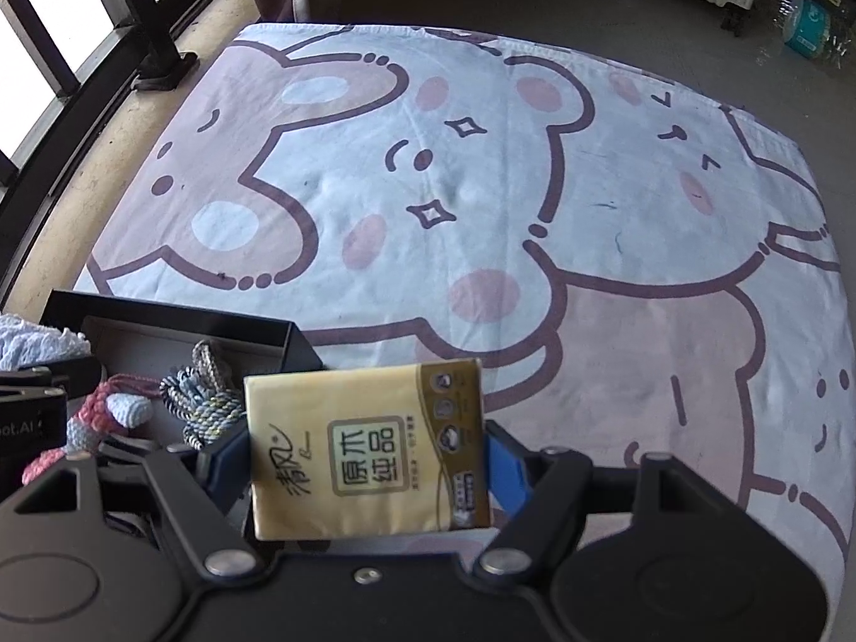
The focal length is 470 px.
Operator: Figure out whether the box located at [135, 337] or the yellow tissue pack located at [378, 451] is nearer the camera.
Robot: The yellow tissue pack.
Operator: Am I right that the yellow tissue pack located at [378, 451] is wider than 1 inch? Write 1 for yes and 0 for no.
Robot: 1
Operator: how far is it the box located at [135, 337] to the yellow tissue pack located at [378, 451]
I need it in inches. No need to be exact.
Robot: 10 inches.
